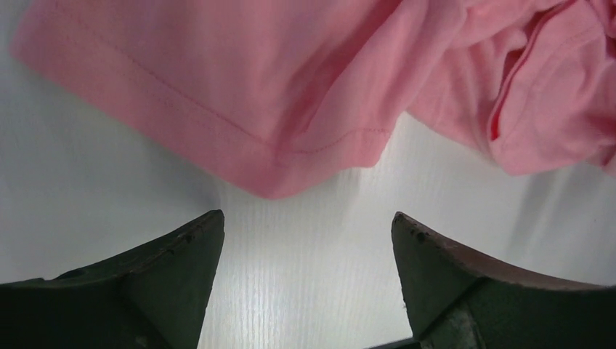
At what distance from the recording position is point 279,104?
0.14 meters

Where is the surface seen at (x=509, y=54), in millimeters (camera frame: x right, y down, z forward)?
(104, -64, 160)

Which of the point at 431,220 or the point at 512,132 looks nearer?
the point at 512,132

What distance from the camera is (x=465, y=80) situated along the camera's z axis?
16.3cm

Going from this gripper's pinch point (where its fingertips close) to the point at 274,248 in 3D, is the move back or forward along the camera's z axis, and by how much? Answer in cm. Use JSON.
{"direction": "forward", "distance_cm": 2.4}

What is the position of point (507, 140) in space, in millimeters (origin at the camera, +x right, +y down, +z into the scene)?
(110, -21, 172)

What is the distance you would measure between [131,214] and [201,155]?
42 mm

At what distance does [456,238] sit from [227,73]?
185 mm

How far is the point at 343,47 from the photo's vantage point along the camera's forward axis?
0.453 feet

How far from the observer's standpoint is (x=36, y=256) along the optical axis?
136 millimetres

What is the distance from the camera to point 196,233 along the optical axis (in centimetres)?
11.5

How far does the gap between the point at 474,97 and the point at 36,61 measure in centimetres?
19.2

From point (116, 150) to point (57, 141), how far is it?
2.1cm

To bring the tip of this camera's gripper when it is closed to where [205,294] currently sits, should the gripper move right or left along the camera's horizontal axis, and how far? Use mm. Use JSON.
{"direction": "left", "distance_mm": 40}

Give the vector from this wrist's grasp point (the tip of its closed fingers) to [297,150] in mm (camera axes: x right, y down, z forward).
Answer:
(-4, -32, -1)

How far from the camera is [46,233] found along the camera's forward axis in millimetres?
133

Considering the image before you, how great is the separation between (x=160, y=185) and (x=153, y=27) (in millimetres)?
65

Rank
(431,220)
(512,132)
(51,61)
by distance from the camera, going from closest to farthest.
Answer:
(51,61), (512,132), (431,220)

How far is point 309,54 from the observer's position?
0.14 m

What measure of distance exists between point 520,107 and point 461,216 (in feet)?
0.26

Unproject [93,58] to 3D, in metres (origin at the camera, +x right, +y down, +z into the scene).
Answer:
(-0.080, -0.044, 0.115)

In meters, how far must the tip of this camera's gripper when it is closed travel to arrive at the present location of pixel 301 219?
0.02

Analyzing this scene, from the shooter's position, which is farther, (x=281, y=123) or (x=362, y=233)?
(x=362, y=233)

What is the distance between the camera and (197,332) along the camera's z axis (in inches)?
4.61

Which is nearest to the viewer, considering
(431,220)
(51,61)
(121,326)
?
(121,326)

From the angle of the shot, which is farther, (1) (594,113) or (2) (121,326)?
(1) (594,113)

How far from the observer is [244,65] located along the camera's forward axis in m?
0.13
